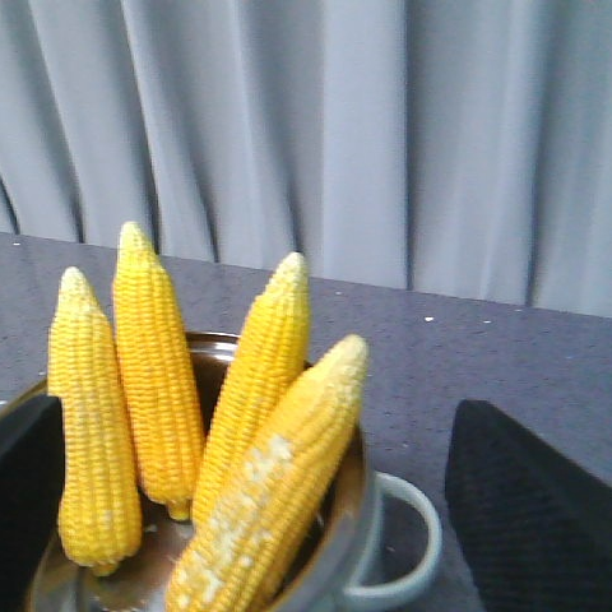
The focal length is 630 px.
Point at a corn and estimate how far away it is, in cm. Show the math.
Location: (232, 566)
Edges: (242, 461), (318, 504)
Apparent span = √((318 - 242)² + (504 - 461)²) = 87 px
Actual span ≈ 4.4 cm
Depth = focal length · actual span / apparent span = 630 · 4.4 / 87 = 31.9 cm
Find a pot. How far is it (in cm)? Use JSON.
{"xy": [337, 560], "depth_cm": 28.5}
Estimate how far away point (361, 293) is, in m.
0.725
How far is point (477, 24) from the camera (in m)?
0.569
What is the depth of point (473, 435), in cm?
10.8
